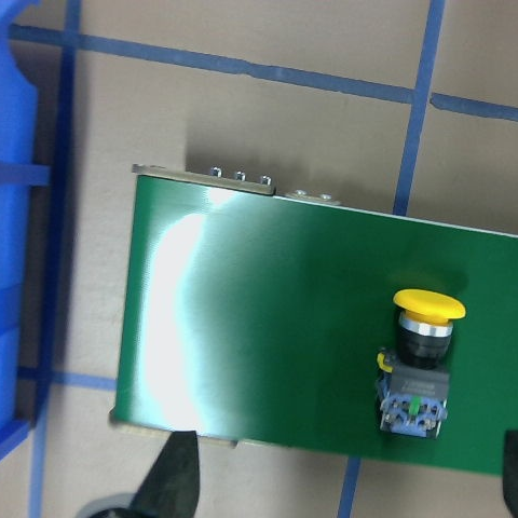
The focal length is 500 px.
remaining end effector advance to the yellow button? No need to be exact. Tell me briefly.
About 12 centimetres, forward only.
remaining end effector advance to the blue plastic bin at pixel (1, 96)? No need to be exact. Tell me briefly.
About 15 centimetres, forward only.
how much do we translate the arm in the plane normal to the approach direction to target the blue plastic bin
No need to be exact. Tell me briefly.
Jog 20 centimetres left and 14 centimetres up.
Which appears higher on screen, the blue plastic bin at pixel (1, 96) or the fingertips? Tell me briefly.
In the 2D image, the blue plastic bin at pixel (1, 96) appears higher than the fingertips.
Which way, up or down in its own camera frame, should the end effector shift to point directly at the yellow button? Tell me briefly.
The gripper should go up.
